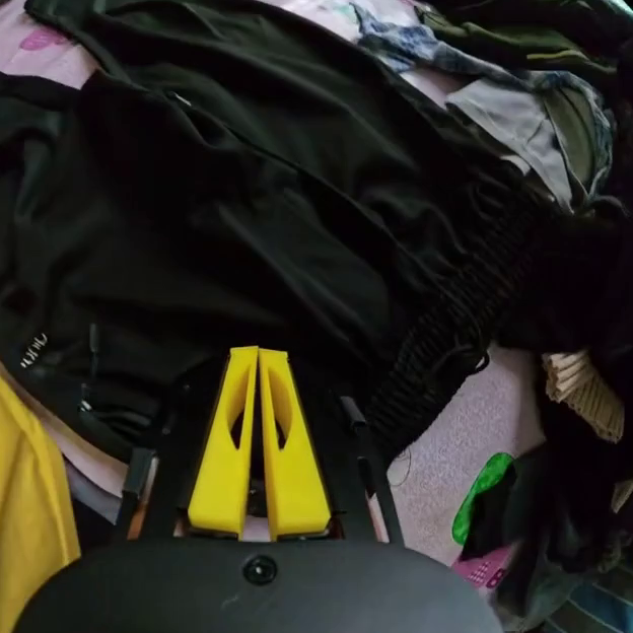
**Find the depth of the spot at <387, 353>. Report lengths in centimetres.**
20.2 centimetres or so.

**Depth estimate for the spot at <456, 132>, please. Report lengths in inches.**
Close to 9.6 inches.

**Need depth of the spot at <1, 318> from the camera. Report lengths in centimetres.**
12.1 centimetres from the camera.

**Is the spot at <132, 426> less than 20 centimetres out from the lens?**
Yes

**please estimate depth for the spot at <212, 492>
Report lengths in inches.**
Looks like 2.2 inches.

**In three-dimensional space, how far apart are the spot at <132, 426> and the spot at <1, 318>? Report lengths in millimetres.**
Just about 136 millimetres.

